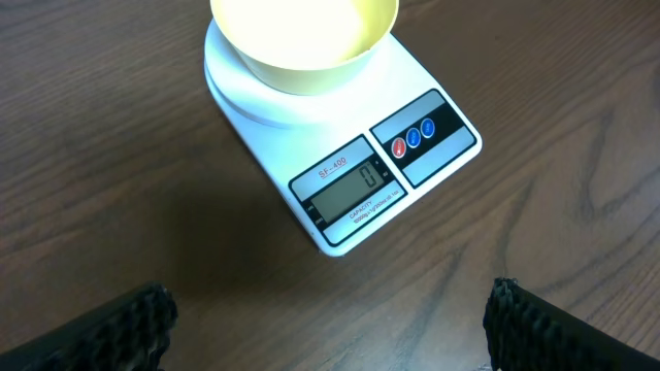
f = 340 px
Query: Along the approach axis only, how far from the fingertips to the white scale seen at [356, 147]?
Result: 16.1 centimeters
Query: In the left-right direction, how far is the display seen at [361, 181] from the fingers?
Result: 2.1 centimeters right
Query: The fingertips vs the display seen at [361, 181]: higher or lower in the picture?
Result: lower
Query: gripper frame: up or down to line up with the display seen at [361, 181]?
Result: down
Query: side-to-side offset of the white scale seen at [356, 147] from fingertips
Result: 1.8 centimeters right
